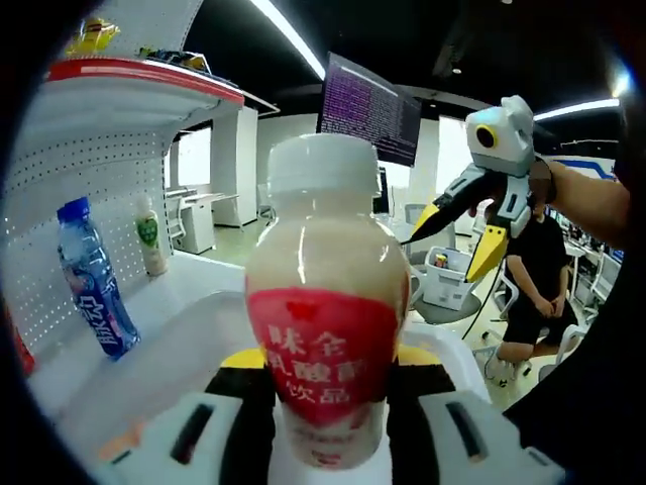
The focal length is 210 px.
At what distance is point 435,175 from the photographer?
3894mm

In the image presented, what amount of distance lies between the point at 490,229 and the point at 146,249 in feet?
1.899

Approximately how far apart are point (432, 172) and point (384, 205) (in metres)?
3.725

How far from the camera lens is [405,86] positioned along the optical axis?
2.667 meters

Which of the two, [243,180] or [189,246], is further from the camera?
[243,180]

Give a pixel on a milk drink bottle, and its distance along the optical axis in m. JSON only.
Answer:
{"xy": [323, 303], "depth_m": 0.057}

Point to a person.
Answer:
[530, 273]

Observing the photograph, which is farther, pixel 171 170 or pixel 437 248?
pixel 171 170

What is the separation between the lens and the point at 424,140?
12.269ft

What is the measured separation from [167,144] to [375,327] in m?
0.636

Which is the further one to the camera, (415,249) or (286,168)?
(415,249)

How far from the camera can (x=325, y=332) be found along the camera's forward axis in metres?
0.058

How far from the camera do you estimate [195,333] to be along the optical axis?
0.195m

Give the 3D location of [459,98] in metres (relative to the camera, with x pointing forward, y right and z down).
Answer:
(2.515, 2.261, -2.562)

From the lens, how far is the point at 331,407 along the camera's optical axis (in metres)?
0.064

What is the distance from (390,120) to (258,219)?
164.38 inches

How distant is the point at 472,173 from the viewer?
19.9cm

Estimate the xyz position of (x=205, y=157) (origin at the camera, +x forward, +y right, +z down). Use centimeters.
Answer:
(422.6, -303.8, -216.2)

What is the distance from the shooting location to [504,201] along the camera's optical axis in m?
0.149
